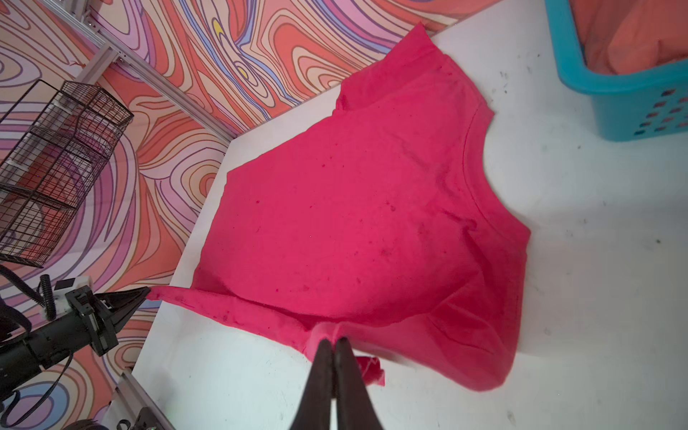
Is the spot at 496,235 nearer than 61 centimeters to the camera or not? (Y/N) Y
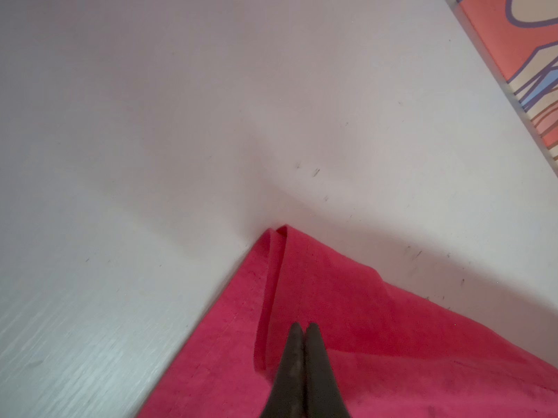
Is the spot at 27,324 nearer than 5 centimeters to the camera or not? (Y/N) N
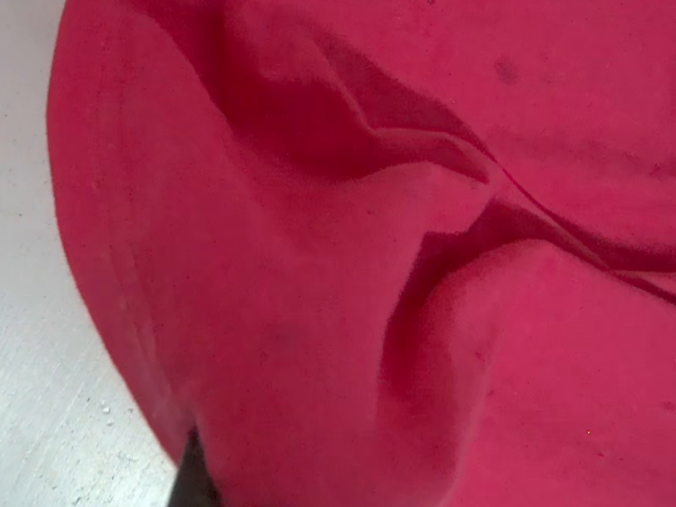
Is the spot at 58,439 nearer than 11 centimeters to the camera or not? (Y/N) N
